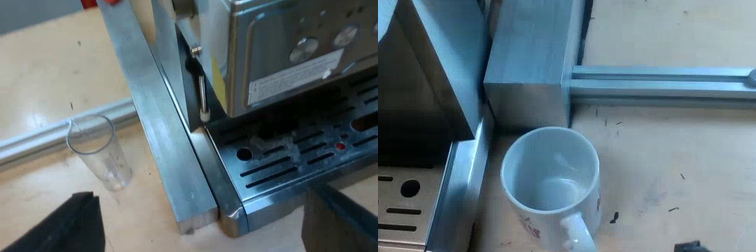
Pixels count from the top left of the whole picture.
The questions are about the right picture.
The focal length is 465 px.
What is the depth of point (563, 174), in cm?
45.2
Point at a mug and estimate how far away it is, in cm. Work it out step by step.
Pixel: (549, 176)
Opposite edges: (550, 126), (550, 249)
Apparent span = 249 - 126 = 123 px
True span ≈ 11.4 cm
Depth = focal length · true span / apparent span = 465 · 11.4 / 123 = 43.1 cm
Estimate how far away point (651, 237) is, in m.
0.43
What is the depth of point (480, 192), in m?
0.48
